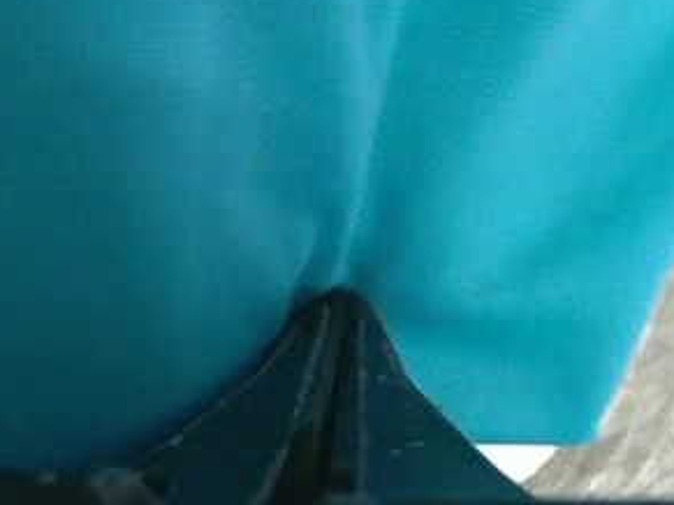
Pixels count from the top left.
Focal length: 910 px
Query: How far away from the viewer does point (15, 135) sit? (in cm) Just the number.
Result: 10.7
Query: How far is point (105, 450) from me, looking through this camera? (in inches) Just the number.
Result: 5.0
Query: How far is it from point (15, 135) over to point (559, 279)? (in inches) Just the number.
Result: 3.8
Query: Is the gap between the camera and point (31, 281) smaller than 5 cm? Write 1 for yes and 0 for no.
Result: 0
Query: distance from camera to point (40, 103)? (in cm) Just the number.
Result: 10.7
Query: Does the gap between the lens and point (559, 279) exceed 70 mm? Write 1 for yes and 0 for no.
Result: 1
